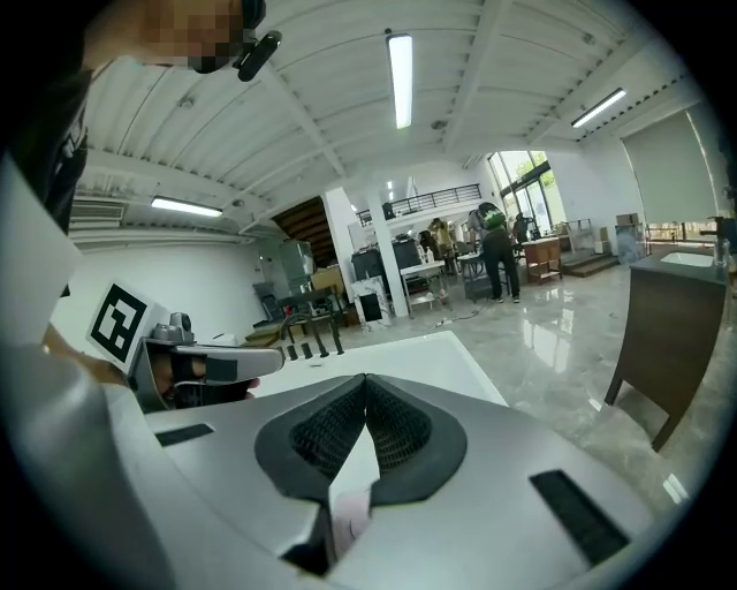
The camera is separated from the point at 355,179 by 2.9 m.
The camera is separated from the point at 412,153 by 2.6 m.
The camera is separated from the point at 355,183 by 3.1 m.
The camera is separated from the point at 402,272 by 2.8 m.
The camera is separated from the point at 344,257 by 3.5 m.
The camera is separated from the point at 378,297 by 2.6 m.
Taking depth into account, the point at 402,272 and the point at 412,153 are 2.2 m apart.
